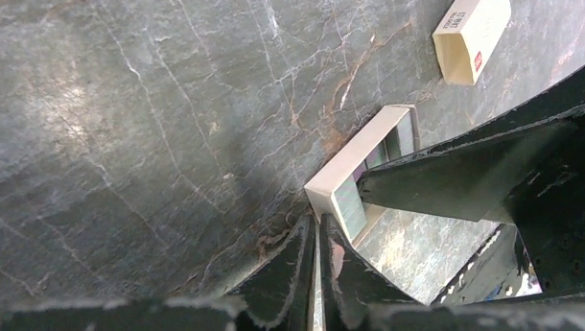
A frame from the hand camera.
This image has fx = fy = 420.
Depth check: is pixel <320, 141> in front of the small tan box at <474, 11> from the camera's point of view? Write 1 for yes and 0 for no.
1

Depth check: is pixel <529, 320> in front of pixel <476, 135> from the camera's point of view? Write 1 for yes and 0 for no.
1

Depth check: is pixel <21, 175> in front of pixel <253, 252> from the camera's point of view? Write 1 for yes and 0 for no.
1

